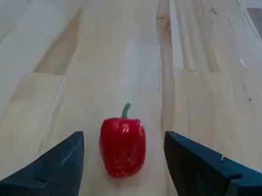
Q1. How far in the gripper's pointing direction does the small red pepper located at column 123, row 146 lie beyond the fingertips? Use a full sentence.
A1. Along where the gripper points, the separation between its tips and the small red pepper located at column 123, row 146 is 6 millimetres.

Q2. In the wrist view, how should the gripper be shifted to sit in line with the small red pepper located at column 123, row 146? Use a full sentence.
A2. To aim the arm at the small red pepper located at column 123, row 146, jog it 2 millimetres left and 8 millimetres down.

